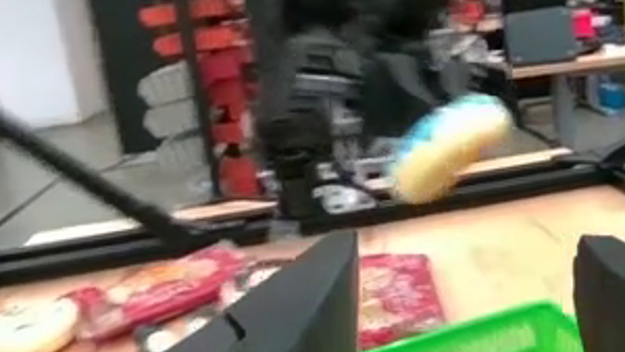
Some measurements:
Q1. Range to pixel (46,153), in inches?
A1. Approximately 29.1 inches

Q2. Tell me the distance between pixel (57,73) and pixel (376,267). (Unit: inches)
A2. Approximately 209.3 inches

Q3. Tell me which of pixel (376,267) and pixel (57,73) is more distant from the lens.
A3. Pixel (57,73)

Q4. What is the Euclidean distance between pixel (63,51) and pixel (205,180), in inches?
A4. Approximately 121.7 inches

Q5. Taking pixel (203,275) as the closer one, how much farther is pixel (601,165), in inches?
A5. Approximately 3.9 inches

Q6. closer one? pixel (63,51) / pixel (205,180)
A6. Pixel (205,180)

